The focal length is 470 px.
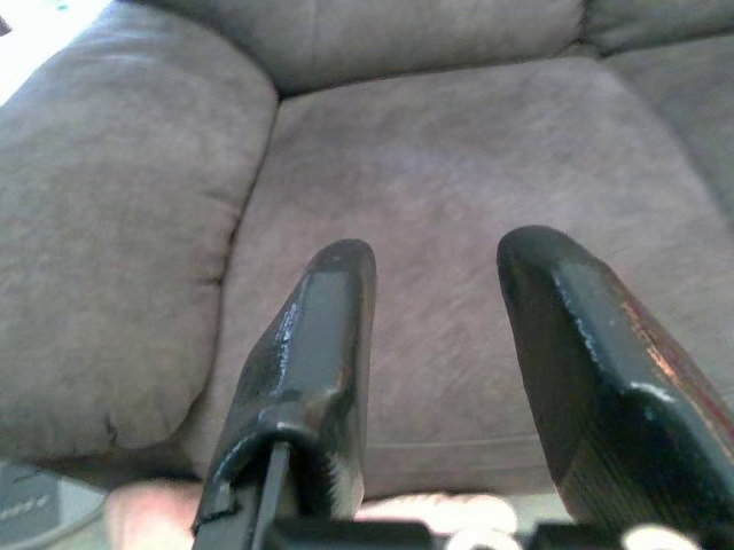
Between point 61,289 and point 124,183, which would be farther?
point 124,183

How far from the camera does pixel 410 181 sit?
45.2 cm

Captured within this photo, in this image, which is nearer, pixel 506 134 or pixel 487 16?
pixel 506 134

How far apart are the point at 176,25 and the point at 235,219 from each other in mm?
300

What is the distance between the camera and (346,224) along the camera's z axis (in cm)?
43.1

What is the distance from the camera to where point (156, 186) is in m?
0.39

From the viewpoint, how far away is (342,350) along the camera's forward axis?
6.1 centimetres

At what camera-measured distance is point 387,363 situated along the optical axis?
1.173 feet

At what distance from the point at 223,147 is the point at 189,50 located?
15.8 centimetres

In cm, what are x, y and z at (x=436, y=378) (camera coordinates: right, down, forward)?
(5.2, 8.4, 35.2)

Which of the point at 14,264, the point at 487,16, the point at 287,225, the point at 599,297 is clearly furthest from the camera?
the point at 487,16

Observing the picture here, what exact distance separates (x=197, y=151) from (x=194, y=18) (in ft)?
0.84

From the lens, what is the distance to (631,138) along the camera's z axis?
0.47 m

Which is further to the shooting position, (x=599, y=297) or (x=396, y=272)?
(x=396, y=272)

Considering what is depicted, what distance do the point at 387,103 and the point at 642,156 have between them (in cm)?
28.8

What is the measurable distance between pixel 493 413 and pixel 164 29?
22.32 inches

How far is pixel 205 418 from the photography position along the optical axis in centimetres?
35.9

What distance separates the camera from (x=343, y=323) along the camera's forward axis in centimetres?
6.3

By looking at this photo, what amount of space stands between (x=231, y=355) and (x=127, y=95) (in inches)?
10.95

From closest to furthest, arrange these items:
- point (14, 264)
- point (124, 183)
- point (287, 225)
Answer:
point (14, 264), point (124, 183), point (287, 225)

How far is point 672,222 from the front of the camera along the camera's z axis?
39.7cm

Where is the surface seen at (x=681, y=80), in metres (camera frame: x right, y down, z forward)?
(0.375, -0.225, 0.548)

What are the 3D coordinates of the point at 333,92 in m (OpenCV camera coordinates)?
(-0.046, -0.237, 0.619)
